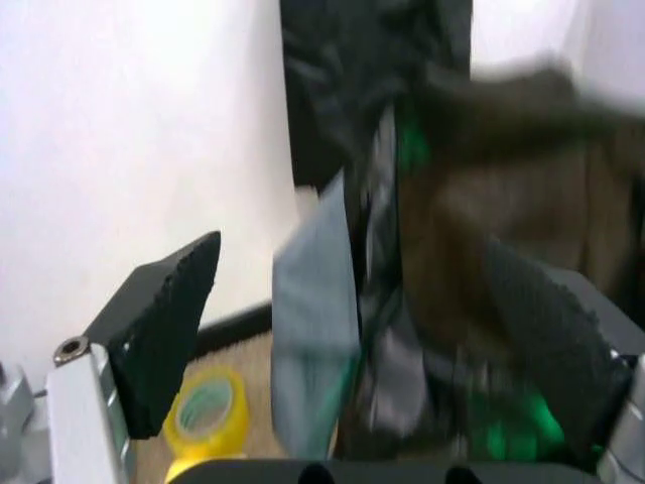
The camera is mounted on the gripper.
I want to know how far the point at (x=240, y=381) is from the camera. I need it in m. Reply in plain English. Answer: The point at (x=240, y=381) lies at roughly 0.528 metres from the camera.
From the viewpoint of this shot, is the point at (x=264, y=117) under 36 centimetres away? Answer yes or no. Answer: no
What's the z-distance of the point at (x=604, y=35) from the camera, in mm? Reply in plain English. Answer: The distance from the camera to the point at (x=604, y=35) is 653 millimetres.
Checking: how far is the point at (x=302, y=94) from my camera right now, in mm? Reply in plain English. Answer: The distance from the camera to the point at (x=302, y=94) is 488 millimetres.
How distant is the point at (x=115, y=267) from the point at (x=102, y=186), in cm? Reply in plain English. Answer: The point at (x=102, y=186) and the point at (x=115, y=267) are 10.5 centimetres apart.
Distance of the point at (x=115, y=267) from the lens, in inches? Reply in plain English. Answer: Relative to the camera, the point at (x=115, y=267) sits at a depth of 21.0 inches.
